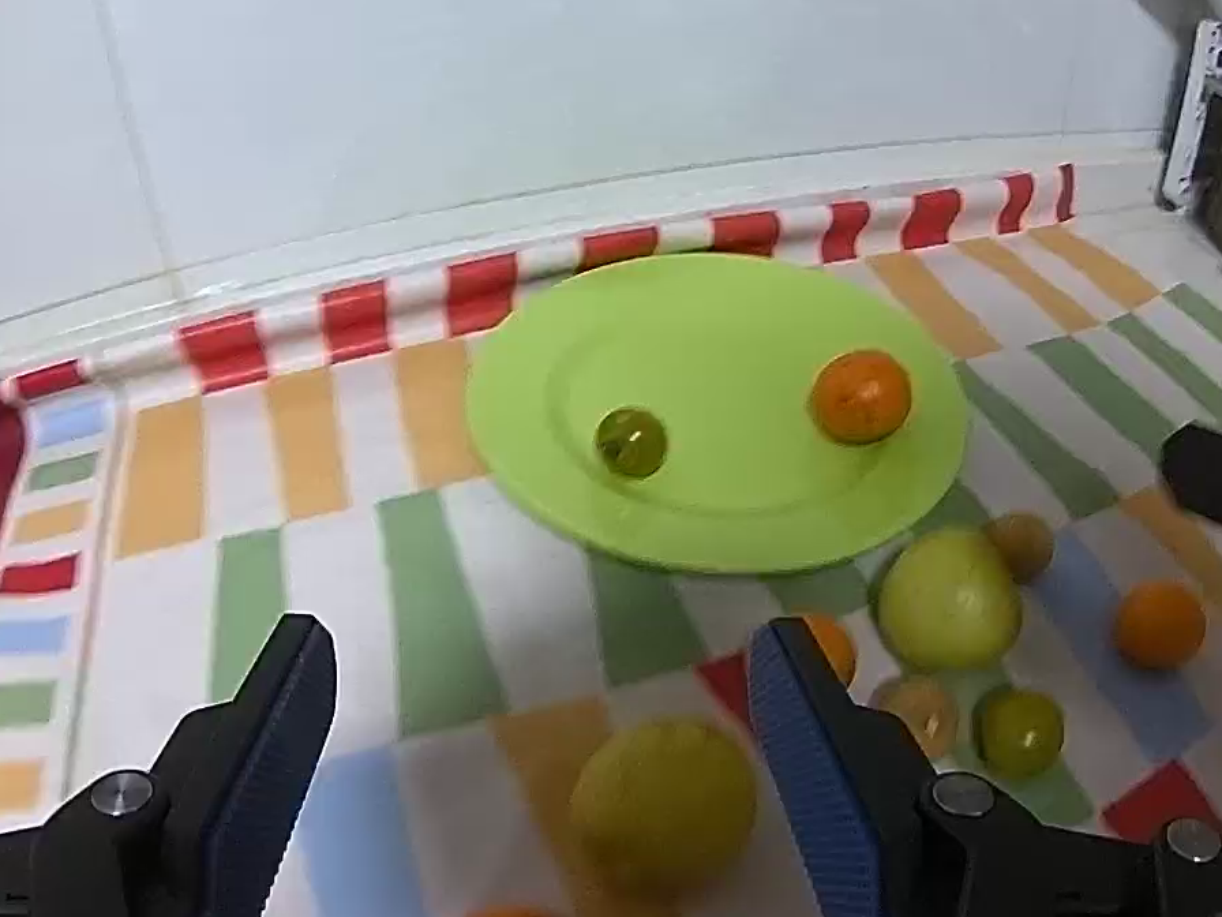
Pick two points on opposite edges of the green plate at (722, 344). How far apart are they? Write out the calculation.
True size ≈ 21.4 cm
Edges: (466, 395), (964, 430)
Size in the image = √((964 − 466)² + (430 − 395)²) = 499 px
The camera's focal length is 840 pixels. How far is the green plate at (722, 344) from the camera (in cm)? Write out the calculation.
Distance from the camera = focal length × true size / size in the image = 840 × 21.4 / 499 = 36.0 cm
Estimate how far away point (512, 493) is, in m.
0.337
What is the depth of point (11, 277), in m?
0.361
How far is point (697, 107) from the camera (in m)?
0.417
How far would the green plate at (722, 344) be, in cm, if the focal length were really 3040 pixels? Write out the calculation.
Distance from the camera = focal length × true size / size in the image = 3040 × 21.4 / 499 = 130.4 cm
